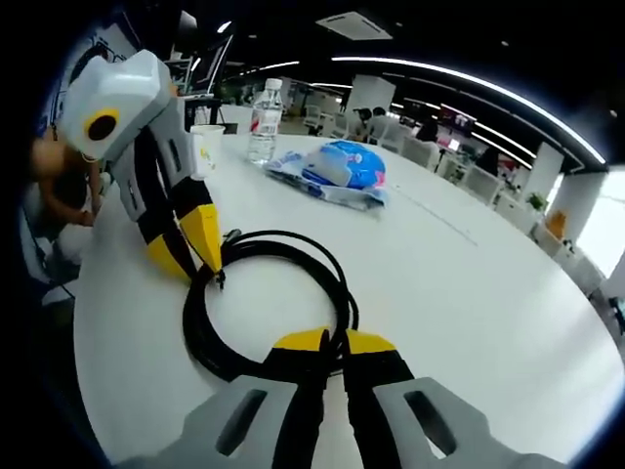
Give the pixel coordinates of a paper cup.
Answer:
(206, 147)

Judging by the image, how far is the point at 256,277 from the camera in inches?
6.50

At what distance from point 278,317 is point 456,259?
26.7cm

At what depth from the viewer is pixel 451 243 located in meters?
0.32

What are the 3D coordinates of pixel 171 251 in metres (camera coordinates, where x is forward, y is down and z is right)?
(0.123, 0.011, -0.123)

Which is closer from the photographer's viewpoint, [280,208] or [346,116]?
[280,208]

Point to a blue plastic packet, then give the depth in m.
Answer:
(337, 171), 0.315 m

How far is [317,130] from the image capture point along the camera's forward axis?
4.10 m

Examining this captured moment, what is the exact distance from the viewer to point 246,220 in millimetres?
225

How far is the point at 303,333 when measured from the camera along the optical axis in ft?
0.33

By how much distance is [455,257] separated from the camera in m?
0.28

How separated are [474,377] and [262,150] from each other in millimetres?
464

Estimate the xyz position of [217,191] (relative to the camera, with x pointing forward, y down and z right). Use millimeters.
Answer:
(262, -66, -167)

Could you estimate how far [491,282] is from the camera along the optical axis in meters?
0.25

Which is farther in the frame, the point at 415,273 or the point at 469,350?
the point at 415,273

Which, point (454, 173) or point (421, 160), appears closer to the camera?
point (421, 160)

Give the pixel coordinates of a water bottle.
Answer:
(263, 122)

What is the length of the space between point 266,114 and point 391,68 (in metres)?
5.33

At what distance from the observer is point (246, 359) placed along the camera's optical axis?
0.345 feet

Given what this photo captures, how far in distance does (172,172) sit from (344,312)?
16.4cm
